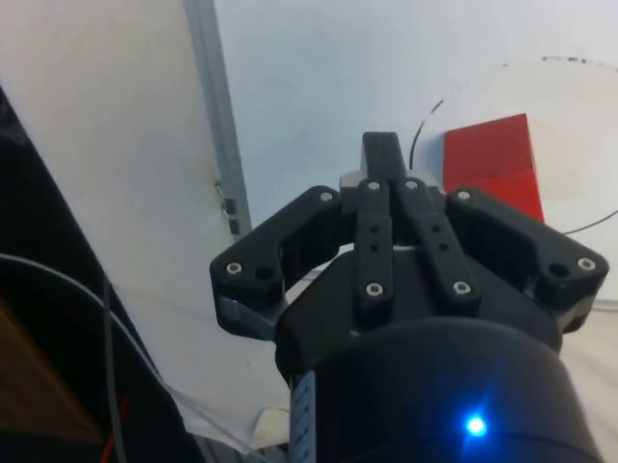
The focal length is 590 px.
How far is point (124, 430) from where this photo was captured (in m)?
1.063

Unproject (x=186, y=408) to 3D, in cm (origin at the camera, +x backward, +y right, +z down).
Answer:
(-80.4, -16.9, 22.7)

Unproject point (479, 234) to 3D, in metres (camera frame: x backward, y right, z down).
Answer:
(-0.179, 0.051, -0.002)

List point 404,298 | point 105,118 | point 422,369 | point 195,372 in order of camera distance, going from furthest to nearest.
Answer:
point 195,372
point 105,118
point 404,298
point 422,369

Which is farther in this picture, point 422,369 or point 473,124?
point 473,124

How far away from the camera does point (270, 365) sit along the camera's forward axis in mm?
672

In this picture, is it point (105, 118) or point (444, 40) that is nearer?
point (444, 40)

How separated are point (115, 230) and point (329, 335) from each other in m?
0.427

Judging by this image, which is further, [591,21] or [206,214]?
[206,214]

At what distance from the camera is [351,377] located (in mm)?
115

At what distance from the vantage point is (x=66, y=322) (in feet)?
2.914

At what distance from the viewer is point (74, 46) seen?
0.377 m

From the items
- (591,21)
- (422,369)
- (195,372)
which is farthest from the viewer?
(195,372)

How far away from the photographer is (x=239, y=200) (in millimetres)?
451

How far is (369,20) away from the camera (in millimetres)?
323

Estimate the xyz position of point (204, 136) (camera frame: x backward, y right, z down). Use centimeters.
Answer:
(-41.8, -7.6, -7.5)

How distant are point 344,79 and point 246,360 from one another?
1.327 ft

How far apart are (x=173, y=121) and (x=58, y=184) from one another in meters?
0.140

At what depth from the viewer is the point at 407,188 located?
0.594 feet

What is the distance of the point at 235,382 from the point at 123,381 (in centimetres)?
36.7

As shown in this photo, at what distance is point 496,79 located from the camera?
1.107 ft

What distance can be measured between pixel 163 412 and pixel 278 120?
0.785m

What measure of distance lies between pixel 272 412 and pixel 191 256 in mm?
315
